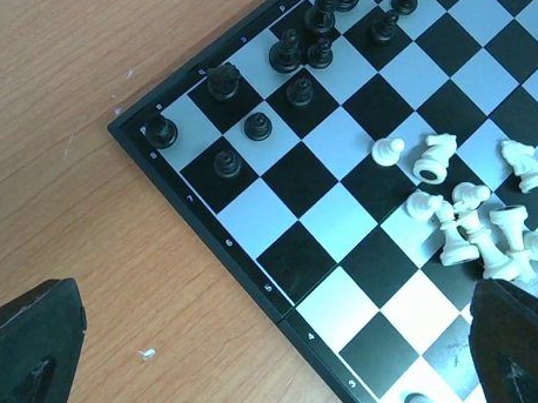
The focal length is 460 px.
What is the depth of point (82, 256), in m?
0.254
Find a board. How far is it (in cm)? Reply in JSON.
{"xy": [500, 56], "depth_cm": 28.4}
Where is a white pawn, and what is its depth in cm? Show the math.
Position in the image: (388, 148)
Edges: (371, 152), (401, 152)
Span in the image = 401 - 371 = 30 px
Physical span ≈ 1.7 cm
Distance from the camera = focal length * physical span / span in the image = 460 * 1.7 / 30 = 26.1 cm
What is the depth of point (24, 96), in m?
0.271
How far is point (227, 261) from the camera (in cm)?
24.6
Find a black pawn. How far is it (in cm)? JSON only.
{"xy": [283, 54], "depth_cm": 25.8}
